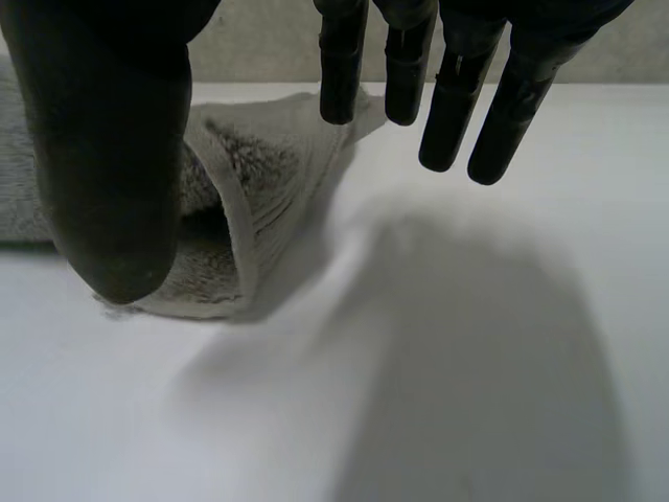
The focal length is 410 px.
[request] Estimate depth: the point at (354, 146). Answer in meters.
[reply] 0.471 meters
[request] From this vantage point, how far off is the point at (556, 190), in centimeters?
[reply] 38.0 centimeters
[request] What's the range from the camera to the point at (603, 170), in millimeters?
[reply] 398 millimeters
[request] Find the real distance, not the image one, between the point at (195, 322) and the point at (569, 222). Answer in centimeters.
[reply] 31.3 centimeters
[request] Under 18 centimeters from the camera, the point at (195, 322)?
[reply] no
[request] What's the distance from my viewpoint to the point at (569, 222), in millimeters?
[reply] 346 millimeters
